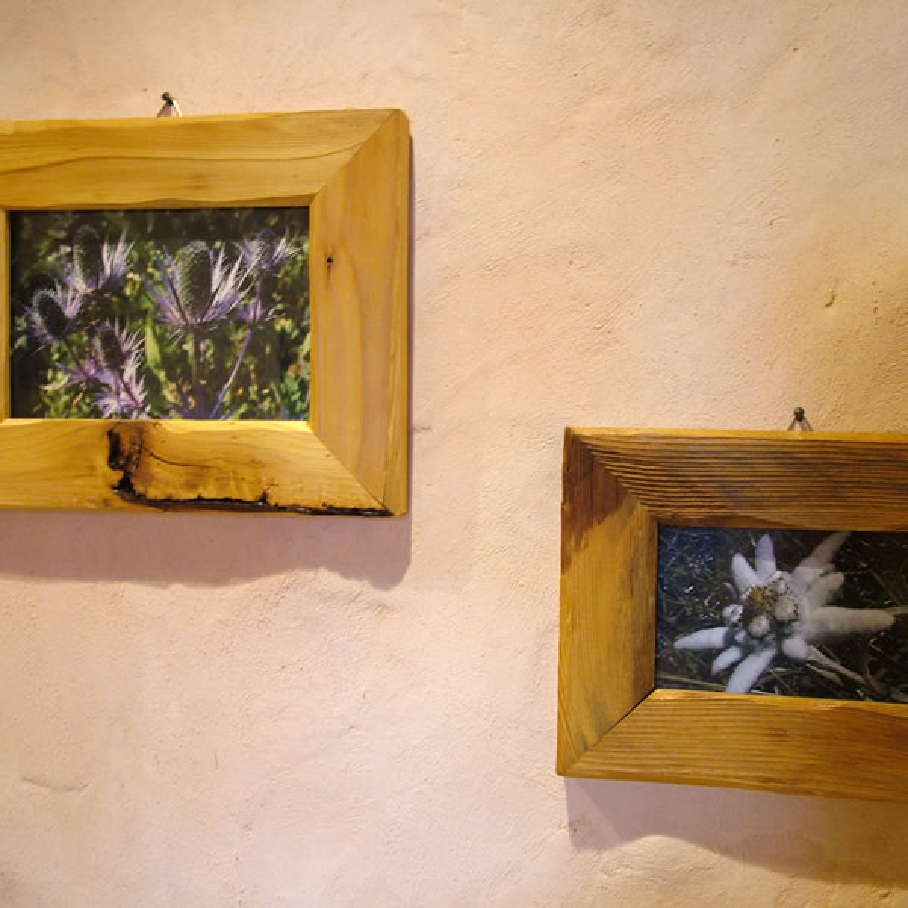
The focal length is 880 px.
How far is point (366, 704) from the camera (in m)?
0.47
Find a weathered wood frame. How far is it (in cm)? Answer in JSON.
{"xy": [171, 179], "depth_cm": 45.7}
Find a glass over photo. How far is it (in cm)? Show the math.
Pixel: (161, 314)
Edges: (12, 314), (309, 314)
Size in pixels = 309 - 12 = 297 px
True size ≈ 15.6 cm
Depth = focal length * true size / size in pixels = 880 * 15.6 / 297 = 46.2 cm
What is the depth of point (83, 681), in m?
0.49
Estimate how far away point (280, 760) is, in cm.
47.4
